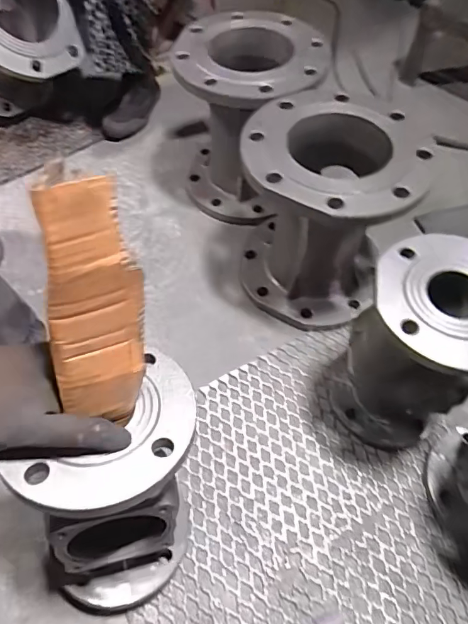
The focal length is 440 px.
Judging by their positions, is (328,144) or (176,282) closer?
(328,144)

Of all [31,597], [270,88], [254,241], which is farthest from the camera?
[254,241]

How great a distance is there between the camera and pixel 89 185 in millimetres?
302

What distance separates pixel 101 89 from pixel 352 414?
107.3cm

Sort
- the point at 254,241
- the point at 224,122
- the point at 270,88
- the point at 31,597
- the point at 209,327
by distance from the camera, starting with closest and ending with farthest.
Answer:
the point at 31,597 → the point at 270,88 → the point at 209,327 → the point at 254,241 → the point at 224,122

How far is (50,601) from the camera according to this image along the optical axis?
23.72 inches

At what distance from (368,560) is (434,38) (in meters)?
1.132

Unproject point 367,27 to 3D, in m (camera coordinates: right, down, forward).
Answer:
(0.401, -0.859, 1.327)

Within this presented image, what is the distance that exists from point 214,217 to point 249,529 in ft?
2.033

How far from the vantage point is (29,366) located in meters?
0.374

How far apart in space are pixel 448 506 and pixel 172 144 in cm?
99.1

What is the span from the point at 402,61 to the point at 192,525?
4.162 feet

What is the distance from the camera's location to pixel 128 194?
101.9 centimetres

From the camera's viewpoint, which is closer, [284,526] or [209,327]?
[284,526]

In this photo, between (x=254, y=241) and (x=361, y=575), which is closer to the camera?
(x=361, y=575)

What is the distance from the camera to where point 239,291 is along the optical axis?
0.842m

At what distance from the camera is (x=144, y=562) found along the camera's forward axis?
1.880 ft

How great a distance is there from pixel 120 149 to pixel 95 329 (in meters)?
0.877

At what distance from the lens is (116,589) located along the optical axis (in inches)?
21.45

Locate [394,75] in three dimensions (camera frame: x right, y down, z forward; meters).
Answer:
(0.466, -0.687, 1.276)

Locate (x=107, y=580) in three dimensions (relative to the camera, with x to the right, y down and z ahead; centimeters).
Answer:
(-15.8, 33.7, 55.1)

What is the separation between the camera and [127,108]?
43.34 inches

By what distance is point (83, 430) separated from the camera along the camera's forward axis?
14.07 inches
